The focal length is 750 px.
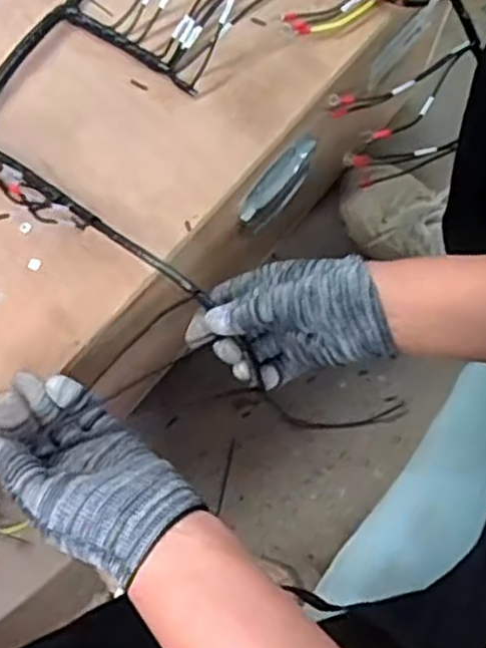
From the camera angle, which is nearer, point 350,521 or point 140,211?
point 140,211

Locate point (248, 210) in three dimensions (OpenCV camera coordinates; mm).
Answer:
(4, -103, 674)

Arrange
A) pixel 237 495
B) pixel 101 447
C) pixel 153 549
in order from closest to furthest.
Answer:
pixel 153 549
pixel 101 447
pixel 237 495

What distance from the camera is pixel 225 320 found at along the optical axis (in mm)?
499

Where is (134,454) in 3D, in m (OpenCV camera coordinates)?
(-0.064, 0.077, 0.441)

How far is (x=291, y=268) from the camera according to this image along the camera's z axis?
48.3 cm

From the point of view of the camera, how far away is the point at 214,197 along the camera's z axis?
1.989ft

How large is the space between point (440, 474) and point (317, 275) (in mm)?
206

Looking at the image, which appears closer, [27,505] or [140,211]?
[27,505]

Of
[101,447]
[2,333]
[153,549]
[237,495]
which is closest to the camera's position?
[153,549]

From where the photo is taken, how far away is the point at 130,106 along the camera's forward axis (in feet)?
2.033

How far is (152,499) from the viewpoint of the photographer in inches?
16.03

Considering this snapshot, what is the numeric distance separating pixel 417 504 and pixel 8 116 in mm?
447

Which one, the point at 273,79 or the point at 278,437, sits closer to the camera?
the point at 273,79

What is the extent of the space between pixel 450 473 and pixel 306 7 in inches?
15.83

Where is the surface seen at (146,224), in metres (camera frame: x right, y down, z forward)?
(-0.075, -0.078, 0.582)

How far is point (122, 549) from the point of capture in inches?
15.51

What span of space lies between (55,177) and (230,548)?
339 mm

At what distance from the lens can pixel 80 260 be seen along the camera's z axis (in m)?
0.583

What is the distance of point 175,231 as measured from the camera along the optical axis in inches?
22.98

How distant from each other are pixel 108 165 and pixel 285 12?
201 mm

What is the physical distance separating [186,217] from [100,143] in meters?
0.098

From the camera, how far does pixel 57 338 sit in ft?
1.858
